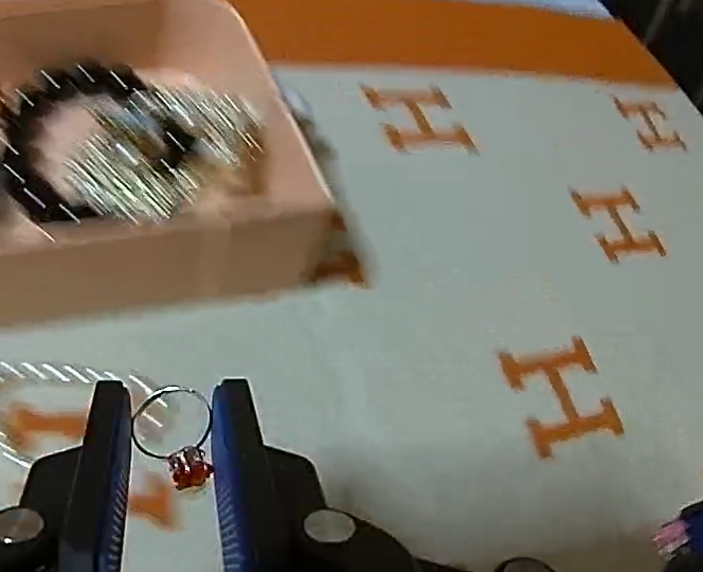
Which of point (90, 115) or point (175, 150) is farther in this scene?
point (90, 115)

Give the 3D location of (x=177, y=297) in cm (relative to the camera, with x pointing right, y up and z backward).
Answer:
(-5.8, -0.4, -21.4)

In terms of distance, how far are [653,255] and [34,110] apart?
0.299 meters

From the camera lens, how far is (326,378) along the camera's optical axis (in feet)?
0.722

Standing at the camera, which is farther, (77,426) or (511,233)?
(511,233)

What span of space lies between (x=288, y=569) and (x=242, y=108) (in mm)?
196

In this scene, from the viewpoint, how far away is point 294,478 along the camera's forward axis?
97 mm

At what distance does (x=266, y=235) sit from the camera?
20.2 centimetres

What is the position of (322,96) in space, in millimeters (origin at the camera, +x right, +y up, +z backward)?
(-12, 89, -303)

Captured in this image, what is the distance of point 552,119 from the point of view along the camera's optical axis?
0.346 m

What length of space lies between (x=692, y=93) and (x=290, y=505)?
2.653 feet

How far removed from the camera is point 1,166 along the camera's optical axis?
0.216 metres

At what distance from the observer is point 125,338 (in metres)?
0.206

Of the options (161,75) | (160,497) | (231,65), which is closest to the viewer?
(160,497)

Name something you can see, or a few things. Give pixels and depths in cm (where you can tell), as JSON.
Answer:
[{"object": "peach jewelry box", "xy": [56, 267], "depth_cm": 17.8}, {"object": "red charm", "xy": [177, 440]}, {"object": "H-patterned blanket", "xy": [533, 262], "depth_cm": 27.8}]

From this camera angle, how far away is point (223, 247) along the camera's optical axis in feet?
0.653

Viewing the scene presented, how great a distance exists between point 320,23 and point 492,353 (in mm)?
204

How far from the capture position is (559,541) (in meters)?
0.210
